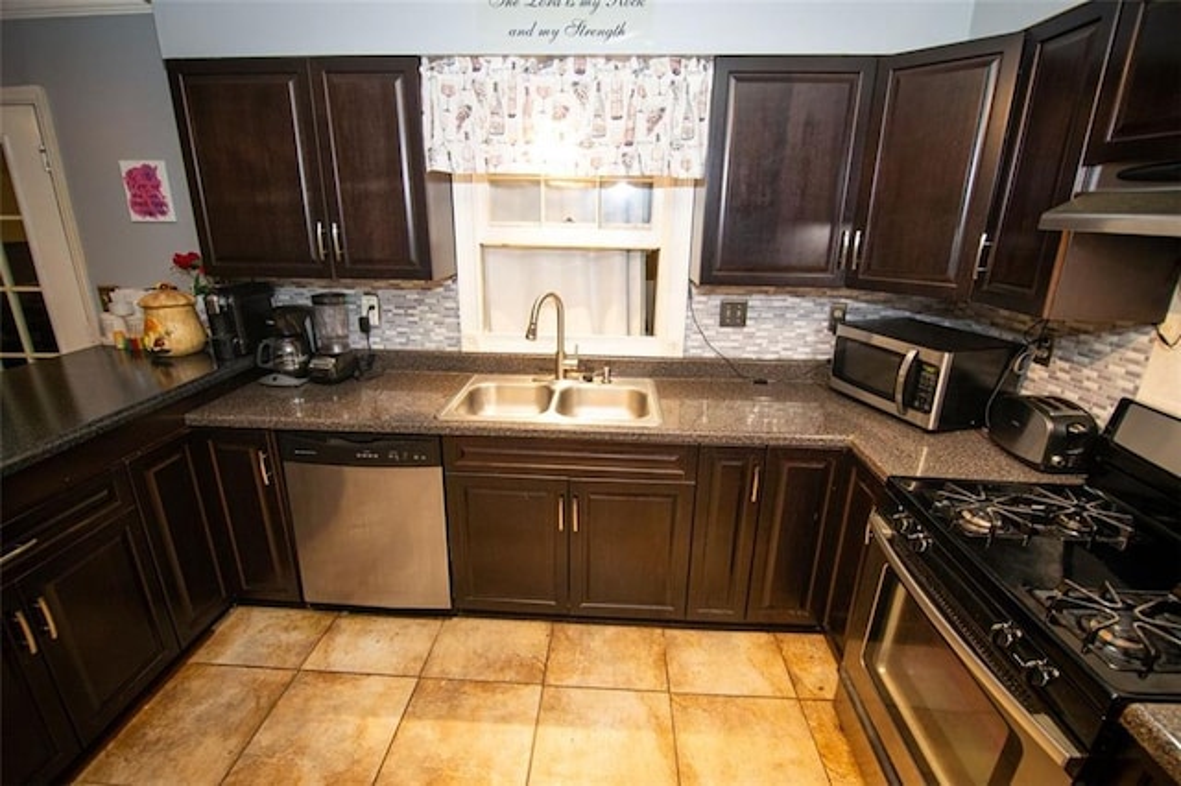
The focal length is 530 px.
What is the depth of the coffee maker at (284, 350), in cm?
221.3
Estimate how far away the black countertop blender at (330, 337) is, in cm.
228.3
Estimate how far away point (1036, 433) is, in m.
1.505
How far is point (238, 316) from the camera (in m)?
2.193
